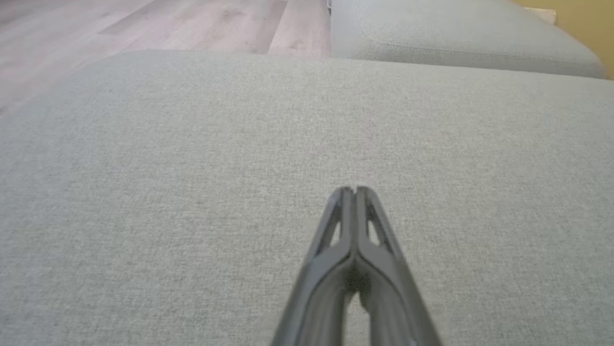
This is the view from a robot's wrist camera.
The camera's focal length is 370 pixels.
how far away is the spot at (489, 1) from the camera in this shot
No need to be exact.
Estimated at 95cm.

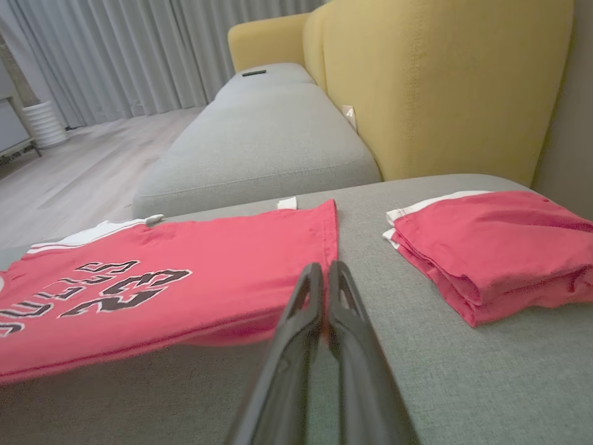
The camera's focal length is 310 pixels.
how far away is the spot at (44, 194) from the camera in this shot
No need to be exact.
Estimated at 188cm.

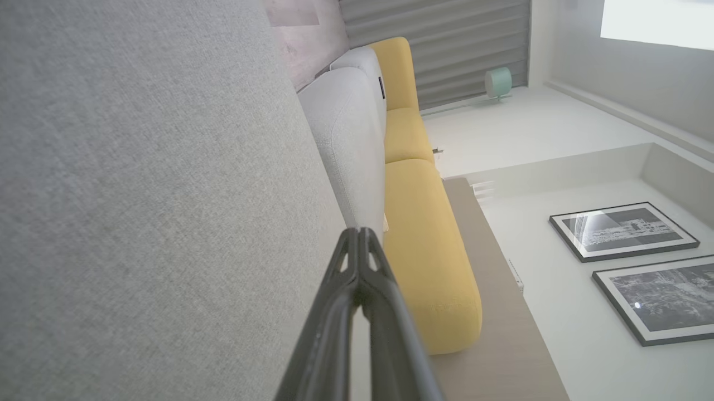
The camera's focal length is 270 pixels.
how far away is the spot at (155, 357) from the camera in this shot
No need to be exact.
Estimated at 13cm.

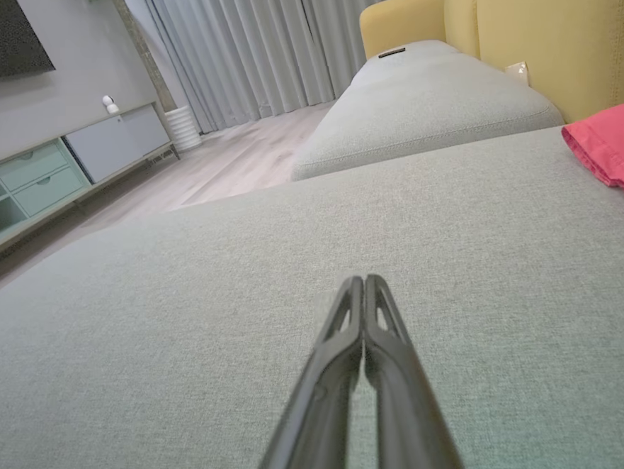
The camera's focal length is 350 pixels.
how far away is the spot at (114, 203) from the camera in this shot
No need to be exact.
Estimated at 255cm.

